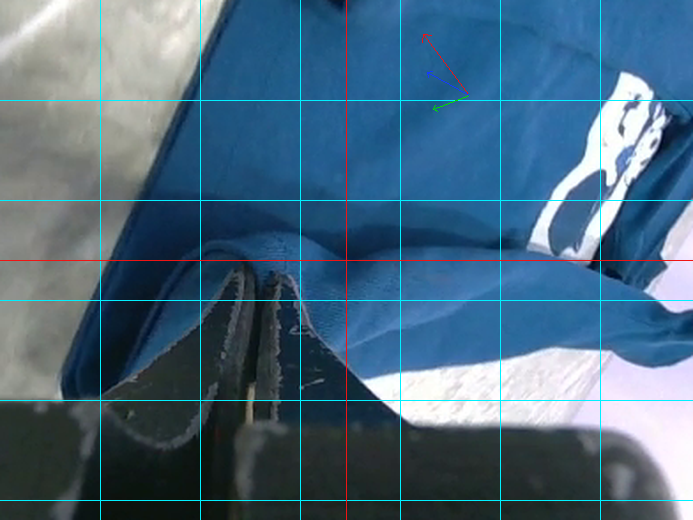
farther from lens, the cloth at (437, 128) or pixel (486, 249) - pixel (486, 249)
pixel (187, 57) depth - 15 centimetres
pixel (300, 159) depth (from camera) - 19 centimetres
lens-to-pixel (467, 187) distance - 28 centimetres
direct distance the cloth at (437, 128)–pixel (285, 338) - 14 centimetres
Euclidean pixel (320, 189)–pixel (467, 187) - 9 centimetres
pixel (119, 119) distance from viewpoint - 14 centimetres
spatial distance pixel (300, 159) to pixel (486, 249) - 14 centimetres
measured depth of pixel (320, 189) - 21 centimetres
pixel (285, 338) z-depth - 10 centimetres
